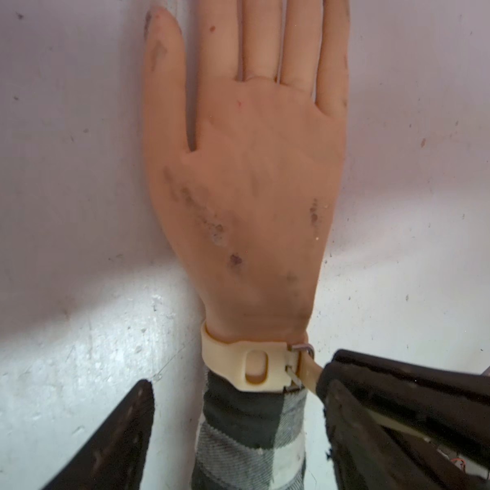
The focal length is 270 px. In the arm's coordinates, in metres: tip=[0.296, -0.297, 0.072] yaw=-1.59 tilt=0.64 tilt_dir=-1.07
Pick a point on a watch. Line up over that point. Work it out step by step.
Watch: at (250, 367)
Going straight down, the gripper lands at: (175, 329)
Offset right in the picture ≈ 0.021 m
Offset up in the picture ≈ -0.008 m
Picture right, in the arm's axes = (cos(yaw), sin(yaw)) = (cos(-1.59), sin(-1.59)) = (-0.019, -1.000)
Picture up, in the arm's axes = (-sin(yaw), cos(yaw)) = (1.000, -0.019)
Move = offset right × picture right + offset up × picture up = 0.021 × (-0.019, -1.000) + (-0.008) × (1.000, -0.019) = (-0.008, -0.021) m
New position = tip + move = (0.296, -0.297) + (-0.008, -0.021) = (0.288, -0.318) m
Distance to move = √((-0.008)² + (-0.021)²) = 0.022 m
Already lined up (within 0.02 m)? 0.022 ≥ 0.02, so no
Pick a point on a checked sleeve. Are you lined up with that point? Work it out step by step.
Checked sleeve: at (245, 428)
Going straight down, the gripper lands at: (175, 329)
Offset right in the picture ≈ 0.018 m
Offset up in the picture ≈ -0.034 m
Picture right, in the arm's axes = (cos(yaw), sin(yaw)) = (cos(-1.59), sin(-1.59)) = (-0.019, -1.000)
Picture up, in the arm's axes = (-sin(yaw), cos(yaw)) = (1.000, -0.019)
Move = offset right × picture right + offset up × picture up = 0.018 × (-0.019, -1.000) + (-0.034) × (1.000, -0.019) = (-0.034, -0.017) m
New position = tip + move = (0.296, -0.297) + (-0.034, -0.017) = (0.262, -0.314) m
Distance to move = √((-0.034)² + (-0.017)²) = 0.038 m
Lined up (within 0.02 m)? 0.038 ≥ 0.02, so no
